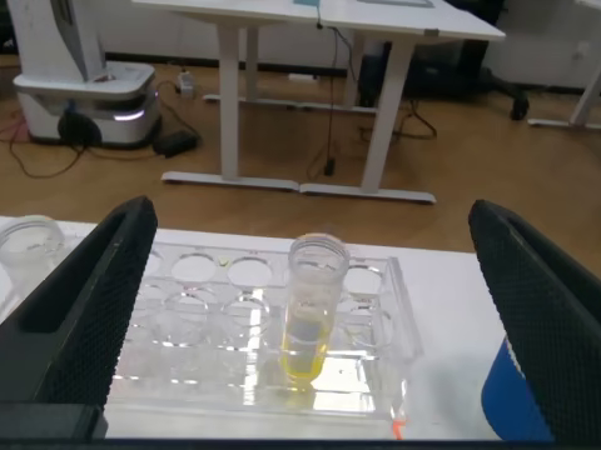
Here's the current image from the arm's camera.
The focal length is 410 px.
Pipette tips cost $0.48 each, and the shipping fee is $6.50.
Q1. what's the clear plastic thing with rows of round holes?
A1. A tube rack

Q2. Now determine: the point at x=435, y=119 or the yellow tube at x=312, y=321, which is farther from the camera?
A2. The point at x=435, y=119

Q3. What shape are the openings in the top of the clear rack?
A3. They're round.

Q4. Is the point at x=472, y=425 or is the point at x=309, y=50 the farther one from the camera?
A4. The point at x=309, y=50

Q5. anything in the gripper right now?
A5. No, nothing

Q6. Give the depth of the point at x=252, y=401 relative to the camera.
A6. 26.6cm

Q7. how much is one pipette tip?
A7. One pipette tip costs $0.48.

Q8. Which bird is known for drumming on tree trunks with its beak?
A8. The woodpecker

